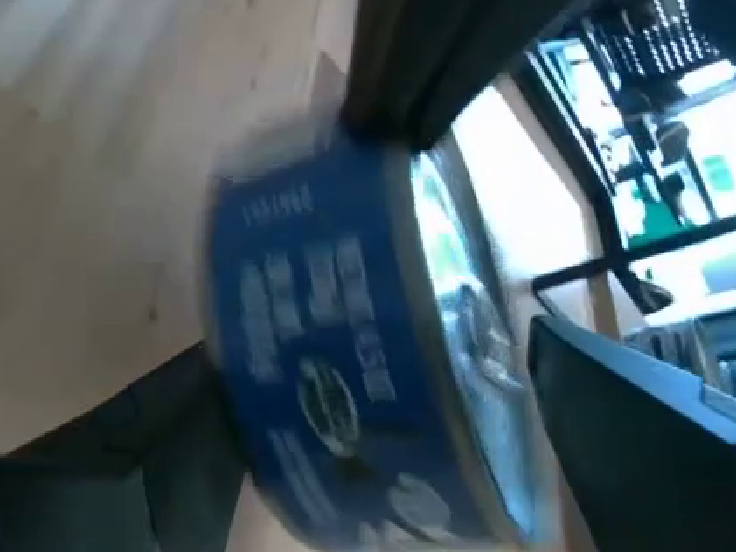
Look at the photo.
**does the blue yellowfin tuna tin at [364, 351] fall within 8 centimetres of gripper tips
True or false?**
True

